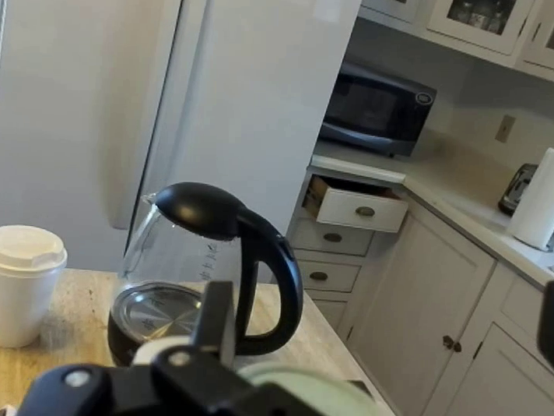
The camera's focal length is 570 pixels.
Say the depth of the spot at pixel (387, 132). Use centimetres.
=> Roughly 238 cm from the viewpoint.
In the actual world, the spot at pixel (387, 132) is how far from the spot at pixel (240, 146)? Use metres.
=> Best guess: 0.87 m.
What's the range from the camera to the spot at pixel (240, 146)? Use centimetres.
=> Depth: 174 cm.
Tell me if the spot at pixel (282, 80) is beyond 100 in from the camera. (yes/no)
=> no
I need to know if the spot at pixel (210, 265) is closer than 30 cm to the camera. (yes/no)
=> no
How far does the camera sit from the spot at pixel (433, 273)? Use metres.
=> 2.01 m or so.
